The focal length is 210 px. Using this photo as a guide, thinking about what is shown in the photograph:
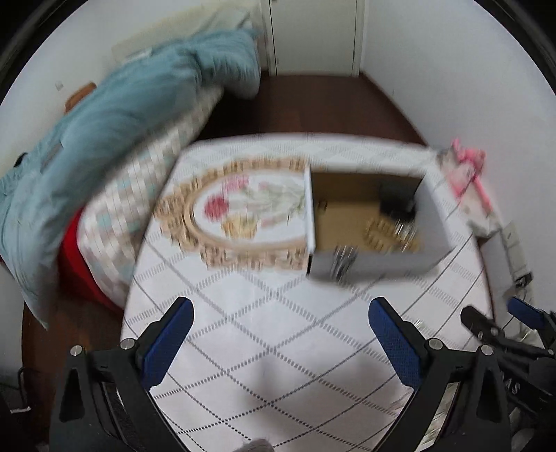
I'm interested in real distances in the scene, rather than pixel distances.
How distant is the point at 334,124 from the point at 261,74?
49.00 inches

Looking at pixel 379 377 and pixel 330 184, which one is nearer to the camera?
pixel 379 377

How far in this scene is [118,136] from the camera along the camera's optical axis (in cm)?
31.2

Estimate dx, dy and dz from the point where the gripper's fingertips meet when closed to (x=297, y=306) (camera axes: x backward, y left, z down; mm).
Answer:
(-114, -22, 48)

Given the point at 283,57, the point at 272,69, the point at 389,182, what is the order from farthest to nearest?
the point at 272,69
the point at 283,57
the point at 389,182

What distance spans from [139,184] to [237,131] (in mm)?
971

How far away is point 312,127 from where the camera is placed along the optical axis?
114.6cm

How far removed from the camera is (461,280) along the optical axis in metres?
0.234

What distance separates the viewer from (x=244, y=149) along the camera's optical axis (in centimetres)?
39.2

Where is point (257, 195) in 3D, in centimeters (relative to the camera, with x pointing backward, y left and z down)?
(-33.1, 3.5, -6.4)

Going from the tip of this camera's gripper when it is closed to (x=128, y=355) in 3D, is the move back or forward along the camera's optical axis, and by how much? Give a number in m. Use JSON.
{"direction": "back", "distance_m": 0.075}

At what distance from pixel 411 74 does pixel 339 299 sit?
1470 millimetres

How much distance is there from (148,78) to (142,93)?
58mm

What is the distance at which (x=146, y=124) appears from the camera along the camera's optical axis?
0.376 m

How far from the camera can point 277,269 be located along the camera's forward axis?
26.9 cm

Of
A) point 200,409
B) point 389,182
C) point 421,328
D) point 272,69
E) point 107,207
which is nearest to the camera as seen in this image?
point 200,409

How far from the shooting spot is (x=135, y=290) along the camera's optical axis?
261mm

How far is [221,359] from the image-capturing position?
0.216 m

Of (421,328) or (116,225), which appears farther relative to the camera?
(116,225)

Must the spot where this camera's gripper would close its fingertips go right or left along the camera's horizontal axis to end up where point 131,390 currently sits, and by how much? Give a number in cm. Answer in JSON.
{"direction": "left", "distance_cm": 4.5}

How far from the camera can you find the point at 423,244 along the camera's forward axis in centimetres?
25.8

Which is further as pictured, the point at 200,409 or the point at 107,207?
the point at 107,207

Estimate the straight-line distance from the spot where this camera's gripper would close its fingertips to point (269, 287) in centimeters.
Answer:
13.1

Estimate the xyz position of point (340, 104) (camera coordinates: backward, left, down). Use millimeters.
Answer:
(-1299, -440, -965)

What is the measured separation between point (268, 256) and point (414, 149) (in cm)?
39.5

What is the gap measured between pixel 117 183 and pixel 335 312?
1.486 feet

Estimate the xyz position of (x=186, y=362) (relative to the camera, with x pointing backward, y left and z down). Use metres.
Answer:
(-0.213, 0.115, 0.156)
